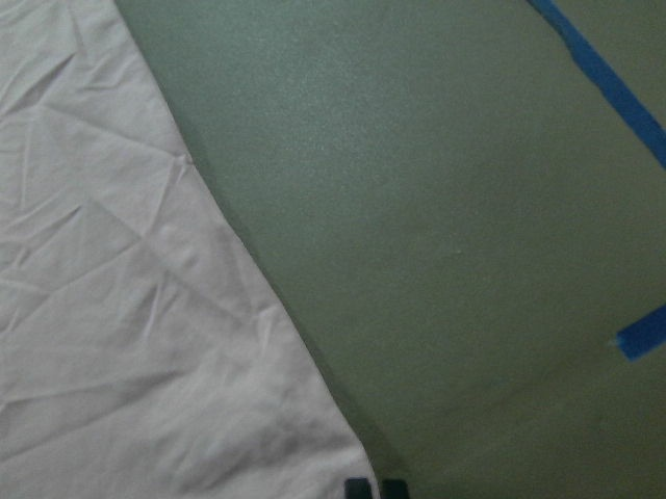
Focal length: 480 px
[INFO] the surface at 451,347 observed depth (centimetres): 16.8
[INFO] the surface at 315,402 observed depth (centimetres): 16.5
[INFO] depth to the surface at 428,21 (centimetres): 20.8
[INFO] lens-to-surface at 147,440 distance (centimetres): 16.7
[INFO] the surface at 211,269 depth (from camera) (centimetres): 18.3
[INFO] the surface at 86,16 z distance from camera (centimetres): 22.4
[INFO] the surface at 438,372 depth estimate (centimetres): 16.6
